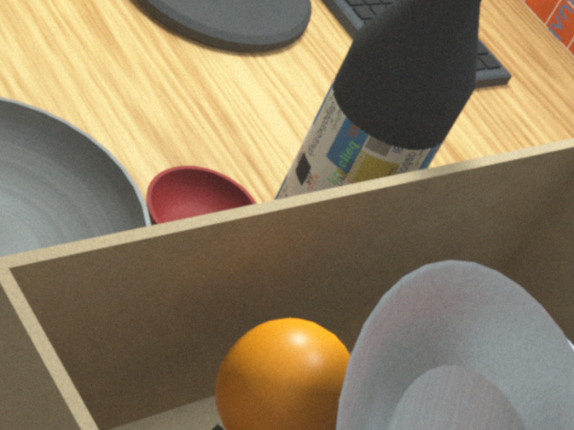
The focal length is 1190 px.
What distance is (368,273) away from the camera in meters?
0.691

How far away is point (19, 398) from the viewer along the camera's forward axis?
1.611 feet

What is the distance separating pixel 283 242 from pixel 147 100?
305 mm

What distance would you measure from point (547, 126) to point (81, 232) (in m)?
0.480

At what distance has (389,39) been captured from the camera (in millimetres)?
660

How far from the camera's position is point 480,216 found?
718 mm

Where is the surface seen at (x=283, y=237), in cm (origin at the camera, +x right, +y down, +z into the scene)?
(-0.2, 1.2, 60.3)

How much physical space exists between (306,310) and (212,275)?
106 mm

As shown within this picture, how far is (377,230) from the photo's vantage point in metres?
0.655

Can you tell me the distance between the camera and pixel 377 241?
66.5cm

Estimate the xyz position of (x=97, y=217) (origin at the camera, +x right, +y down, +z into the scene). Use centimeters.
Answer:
(-11.9, 0.2, 74.5)

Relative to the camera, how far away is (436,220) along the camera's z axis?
2.252 ft

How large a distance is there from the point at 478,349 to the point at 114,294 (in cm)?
18.3

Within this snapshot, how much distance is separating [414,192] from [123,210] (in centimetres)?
19.5

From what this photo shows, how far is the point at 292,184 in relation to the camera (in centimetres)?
74.1

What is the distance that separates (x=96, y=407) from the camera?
2.068ft

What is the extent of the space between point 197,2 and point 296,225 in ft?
1.325

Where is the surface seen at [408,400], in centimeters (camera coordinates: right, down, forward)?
(5.7, 8.6, 55.0)
